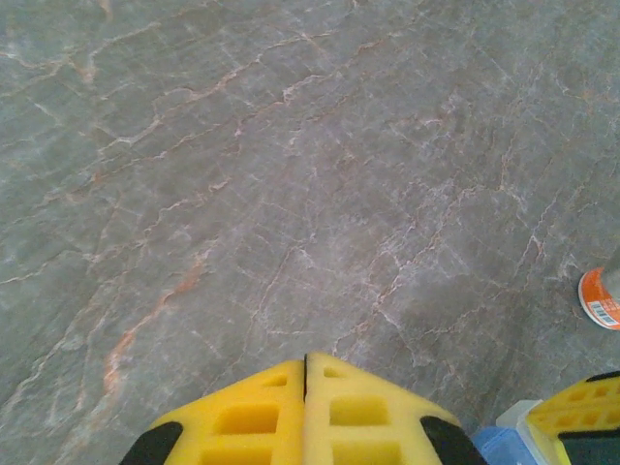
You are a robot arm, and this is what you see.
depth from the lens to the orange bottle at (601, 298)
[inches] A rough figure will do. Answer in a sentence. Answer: The distance from the camera to the orange bottle at (601, 298) is 10 inches.
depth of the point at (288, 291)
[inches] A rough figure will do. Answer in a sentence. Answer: The distance from the camera to the point at (288, 291) is 9 inches.
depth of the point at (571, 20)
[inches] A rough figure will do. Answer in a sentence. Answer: The distance from the camera to the point at (571, 20) is 15 inches.
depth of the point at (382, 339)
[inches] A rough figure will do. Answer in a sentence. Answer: The distance from the camera to the point at (382, 339) is 9 inches.
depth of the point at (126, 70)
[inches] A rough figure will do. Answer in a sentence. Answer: The distance from the camera to the point at (126, 70) is 11 inches.
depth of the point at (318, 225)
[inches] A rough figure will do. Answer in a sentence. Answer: The distance from the camera to the point at (318, 225) is 10 inches.
